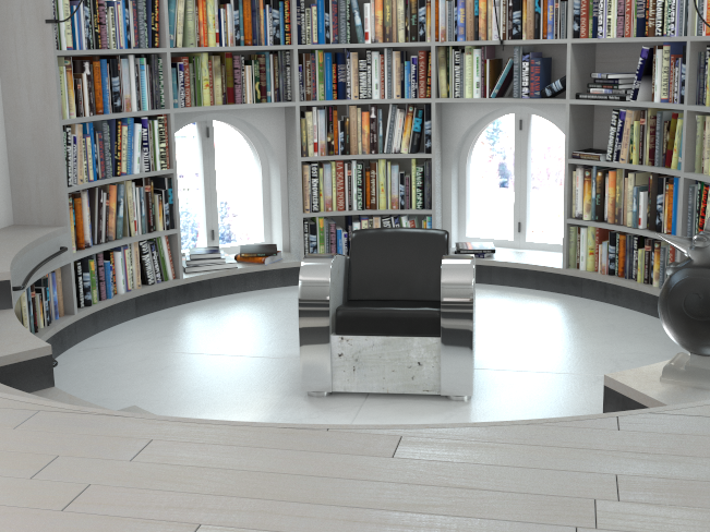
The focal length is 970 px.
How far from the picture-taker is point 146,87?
236 inches

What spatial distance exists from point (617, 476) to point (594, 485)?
0.07 m

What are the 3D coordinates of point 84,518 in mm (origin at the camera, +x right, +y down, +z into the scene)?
(-571, 532, 2050)

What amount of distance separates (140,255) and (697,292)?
3898 millimetres

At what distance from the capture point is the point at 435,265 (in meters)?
4.91

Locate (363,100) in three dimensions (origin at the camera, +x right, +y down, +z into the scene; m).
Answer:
(0.06, -1.13, 6.61)

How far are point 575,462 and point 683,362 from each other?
119 cm

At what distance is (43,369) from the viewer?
12.5ft

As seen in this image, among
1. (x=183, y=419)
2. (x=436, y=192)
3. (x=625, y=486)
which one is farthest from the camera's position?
(x=436, y=192)

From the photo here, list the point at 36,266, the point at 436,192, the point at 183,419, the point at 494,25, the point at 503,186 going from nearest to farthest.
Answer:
the point at 183,419
the point at 36,266
the point at 494,25
the point at 436,192
the point at 503,186

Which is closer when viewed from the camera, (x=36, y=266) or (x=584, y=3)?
(x=36, y=266)

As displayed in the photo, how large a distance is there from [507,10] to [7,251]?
3510 millimetres

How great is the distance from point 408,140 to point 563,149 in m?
23.7

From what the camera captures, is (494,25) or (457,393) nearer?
(457,393)

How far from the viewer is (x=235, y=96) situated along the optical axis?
6.45 meters

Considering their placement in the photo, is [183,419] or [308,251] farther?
[308,251]

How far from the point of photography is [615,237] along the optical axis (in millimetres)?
6131

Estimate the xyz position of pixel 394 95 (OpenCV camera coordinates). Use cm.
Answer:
(27, -118, 666)

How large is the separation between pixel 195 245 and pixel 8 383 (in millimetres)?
21631

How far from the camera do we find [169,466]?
7.53 feet

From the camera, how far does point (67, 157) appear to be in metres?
5.42

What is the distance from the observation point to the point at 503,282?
668cm

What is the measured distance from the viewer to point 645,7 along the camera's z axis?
223 inches
